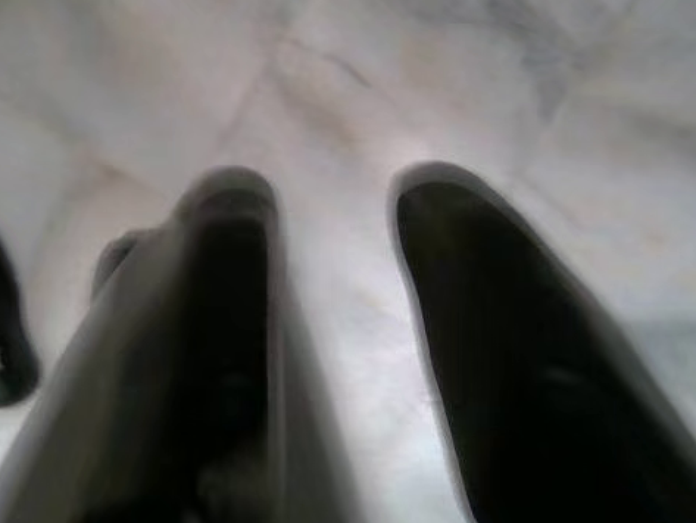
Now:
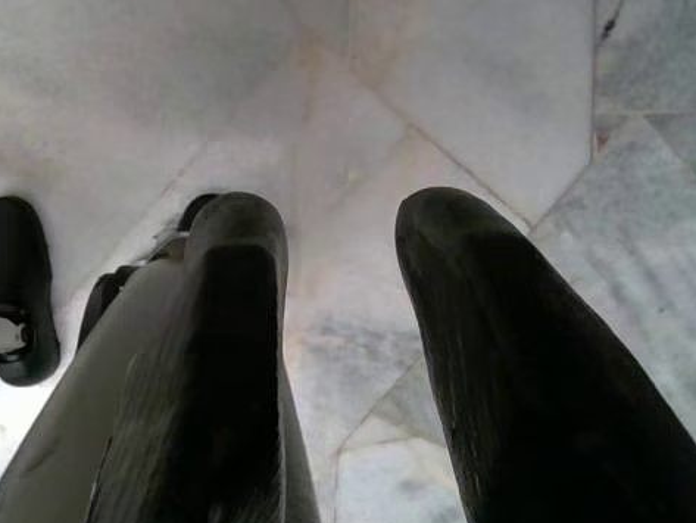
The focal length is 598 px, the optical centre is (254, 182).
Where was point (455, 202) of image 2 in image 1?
on the gripper
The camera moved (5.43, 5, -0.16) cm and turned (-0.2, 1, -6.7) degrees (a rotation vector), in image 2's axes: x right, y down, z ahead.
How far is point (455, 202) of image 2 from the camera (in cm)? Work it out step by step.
In image 1: it moves with the camera, so can't triangulate
Depth by eye ≈ 8.9 cm
